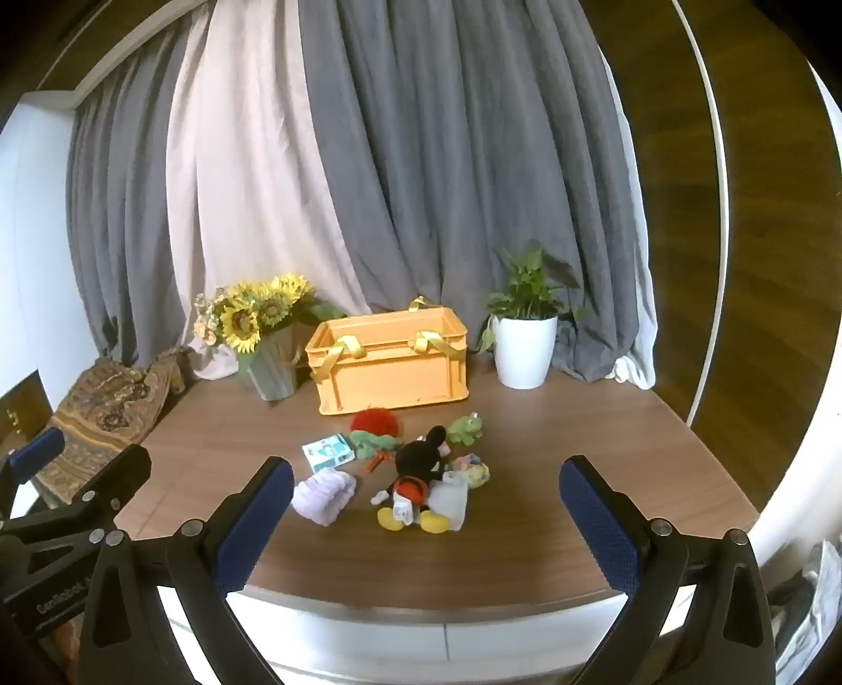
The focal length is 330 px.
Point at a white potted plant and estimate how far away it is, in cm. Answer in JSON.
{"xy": [526, 337], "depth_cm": 59.6}
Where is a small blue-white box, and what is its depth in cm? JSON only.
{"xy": [327, 451], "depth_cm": 47.4}
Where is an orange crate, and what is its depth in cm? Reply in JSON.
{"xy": [392, 363], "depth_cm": 58.2}
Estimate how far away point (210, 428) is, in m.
0.583
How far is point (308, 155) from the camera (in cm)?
63.6
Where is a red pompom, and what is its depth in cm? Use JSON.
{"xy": [373, 421], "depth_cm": 50.0}
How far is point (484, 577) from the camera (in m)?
0.293
